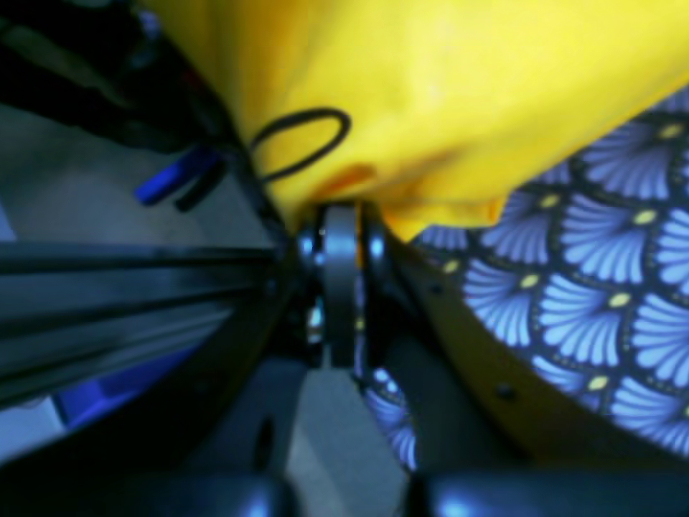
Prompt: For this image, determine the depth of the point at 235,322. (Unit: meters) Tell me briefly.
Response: From the viewpoint of this photo, the point at 235,322 is 0.075 m away.

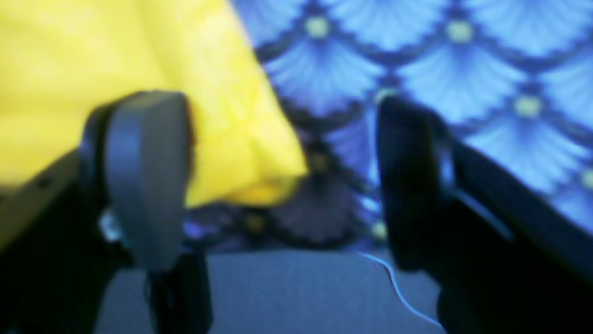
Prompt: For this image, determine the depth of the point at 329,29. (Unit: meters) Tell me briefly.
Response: From the viewpoint of this photo, the point at 329,29 is 0.121 m away.

